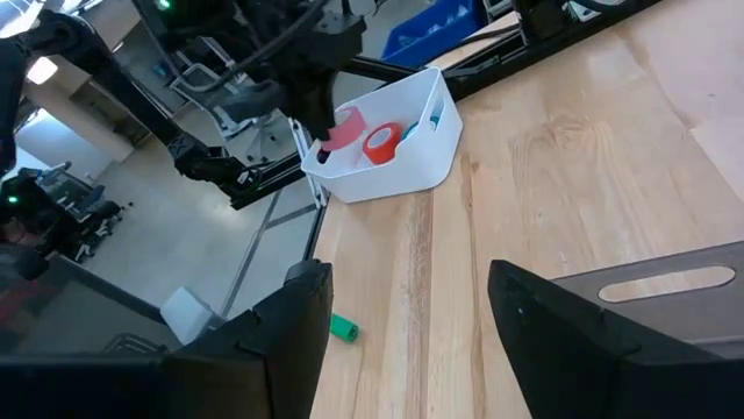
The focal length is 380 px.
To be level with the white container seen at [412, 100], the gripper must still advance forty-three centimetres.
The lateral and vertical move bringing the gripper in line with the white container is four centimetres to the right and two centimetres up.
